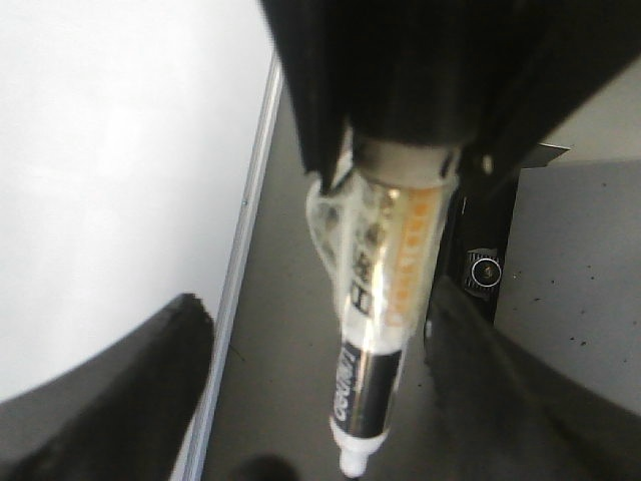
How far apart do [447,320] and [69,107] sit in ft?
0.85

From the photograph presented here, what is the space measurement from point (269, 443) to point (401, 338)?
1.03 meters

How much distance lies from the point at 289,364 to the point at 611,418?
1.00 meters

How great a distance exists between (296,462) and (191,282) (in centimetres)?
77.6

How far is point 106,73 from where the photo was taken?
0.30m

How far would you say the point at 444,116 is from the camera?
6.0cm

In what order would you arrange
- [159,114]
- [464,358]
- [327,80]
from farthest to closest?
[159,114], [464,358], [327,80]

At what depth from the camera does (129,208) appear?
0.32m

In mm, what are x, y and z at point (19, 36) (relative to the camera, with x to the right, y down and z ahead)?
(-157, -94, 257)

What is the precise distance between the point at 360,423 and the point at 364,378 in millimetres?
13

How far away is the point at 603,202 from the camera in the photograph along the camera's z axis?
0.61 m

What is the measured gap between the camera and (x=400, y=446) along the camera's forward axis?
98.6 cm

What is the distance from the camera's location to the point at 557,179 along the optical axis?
720 millimetres

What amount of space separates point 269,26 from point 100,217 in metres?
0.28

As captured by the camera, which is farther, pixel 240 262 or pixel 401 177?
pixel 240 262

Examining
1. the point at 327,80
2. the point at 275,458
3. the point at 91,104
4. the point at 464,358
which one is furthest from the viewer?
the point at 275,458

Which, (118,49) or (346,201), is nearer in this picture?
(346,201)

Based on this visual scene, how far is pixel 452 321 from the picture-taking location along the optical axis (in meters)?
0.11

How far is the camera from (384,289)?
0.08 metres

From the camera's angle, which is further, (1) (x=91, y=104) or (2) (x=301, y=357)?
(2) (x=301, y=357)

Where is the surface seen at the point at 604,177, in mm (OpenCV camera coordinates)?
(354, -50, 620)

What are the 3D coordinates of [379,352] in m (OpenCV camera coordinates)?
(0.010, 0.024, 0.089)

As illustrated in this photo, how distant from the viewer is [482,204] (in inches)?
35.71
